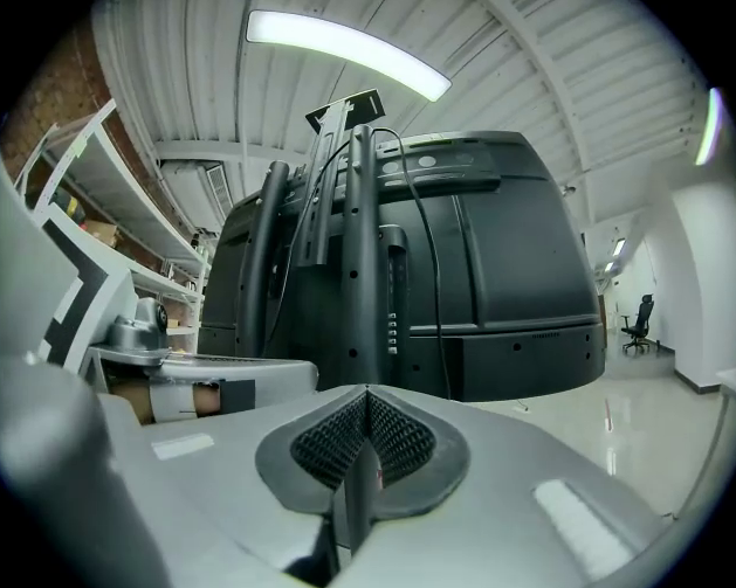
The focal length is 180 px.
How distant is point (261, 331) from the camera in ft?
0.889

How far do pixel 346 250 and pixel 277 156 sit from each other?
1.963 meters

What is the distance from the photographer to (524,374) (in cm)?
19.0

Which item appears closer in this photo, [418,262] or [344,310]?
[344,310]

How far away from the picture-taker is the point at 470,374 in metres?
0.216

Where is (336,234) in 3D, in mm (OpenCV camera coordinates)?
(-56, -105, 301)

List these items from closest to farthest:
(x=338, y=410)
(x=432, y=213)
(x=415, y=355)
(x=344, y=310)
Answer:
(x=338, y=410)
(x=344, y=310)
(x=415, y=355)
(x=432, y=213)

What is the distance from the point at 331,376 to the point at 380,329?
13.8 cm

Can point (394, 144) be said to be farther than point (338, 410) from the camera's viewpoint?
Yes

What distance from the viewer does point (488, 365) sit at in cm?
21.1

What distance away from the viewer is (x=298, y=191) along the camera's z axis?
341 mm

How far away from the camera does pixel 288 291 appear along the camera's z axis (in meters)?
0.339

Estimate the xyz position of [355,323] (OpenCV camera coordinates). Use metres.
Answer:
(-0.014, 0.032, 0.190)

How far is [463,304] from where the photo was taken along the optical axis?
0.867 ft

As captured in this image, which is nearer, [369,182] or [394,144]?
[369,182]

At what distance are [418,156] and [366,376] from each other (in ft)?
1.194

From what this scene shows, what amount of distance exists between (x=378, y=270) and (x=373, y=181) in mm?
141

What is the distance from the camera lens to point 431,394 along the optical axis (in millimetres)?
237

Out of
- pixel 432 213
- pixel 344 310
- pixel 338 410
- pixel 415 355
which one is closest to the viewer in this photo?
pixel 338 410

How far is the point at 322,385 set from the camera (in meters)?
0.273

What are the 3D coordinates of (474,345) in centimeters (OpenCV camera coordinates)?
(15.2, 7.4, 22.5)

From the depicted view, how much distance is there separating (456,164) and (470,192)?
56mm

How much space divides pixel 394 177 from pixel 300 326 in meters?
0.315
